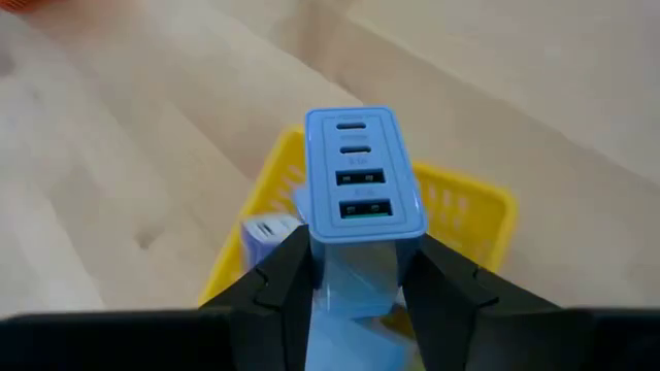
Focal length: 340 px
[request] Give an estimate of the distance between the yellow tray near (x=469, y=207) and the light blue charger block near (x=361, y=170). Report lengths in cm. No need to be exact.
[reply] 8
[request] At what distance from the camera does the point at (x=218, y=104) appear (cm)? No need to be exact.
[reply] 27
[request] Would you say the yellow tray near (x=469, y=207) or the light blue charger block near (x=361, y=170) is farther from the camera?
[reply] yellow tray
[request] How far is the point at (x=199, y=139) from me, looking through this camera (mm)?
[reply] 265
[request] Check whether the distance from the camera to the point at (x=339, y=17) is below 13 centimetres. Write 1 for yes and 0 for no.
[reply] 0
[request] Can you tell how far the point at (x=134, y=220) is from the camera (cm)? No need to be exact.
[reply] 26
